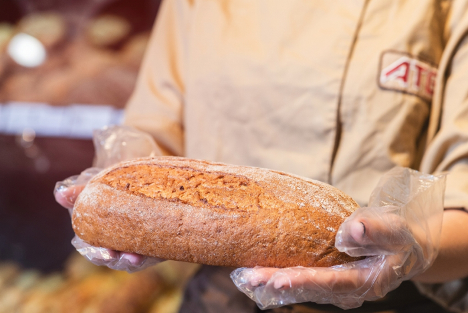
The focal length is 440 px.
Give the depth of the red embroidered logo patch relative to the camera. [mm] Number only.

519

Quick check: width of the crusty bread loaf @ 212,213? [mm] Number only.

96

the depth at the crusty bread loaf @ 212,213? [mm] Number only.

409

Depth estimate for the wrinkled plastic glove @ 369,236, please. [mm] Number only.

367

